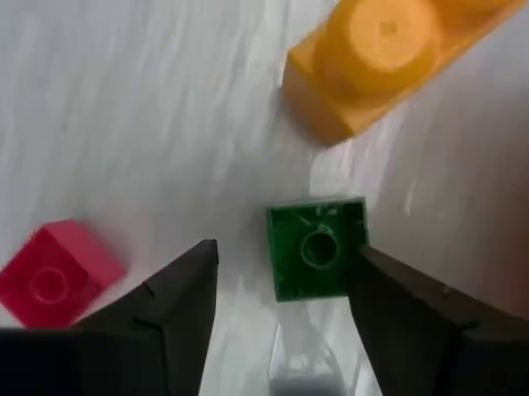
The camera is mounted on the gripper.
**Question:** How far into the scene is the small green block, counting from the camera?
A. 7.8 in
B. 4.8 in
C. 2.9 in
**Answer:** B.

**Question:** To get my fingers lined up with the red cube, which way and how far do I move sideways?
A. 3.0 in to the right
B. 3.0 in to the left
**Answer:** B.

**Question:** Gripper needs to go left or right to reach the small green block?
A. right
B. left
**Answer:** A.

**Question:** What forward advance puts the fingertips level with the red cube in inches?
**Answer:** 0.4 in.

**Question:** how much distance between gripper fingers and the yellow brick
A. 1.4 in
B. 2.4 in
**Answer:** B.

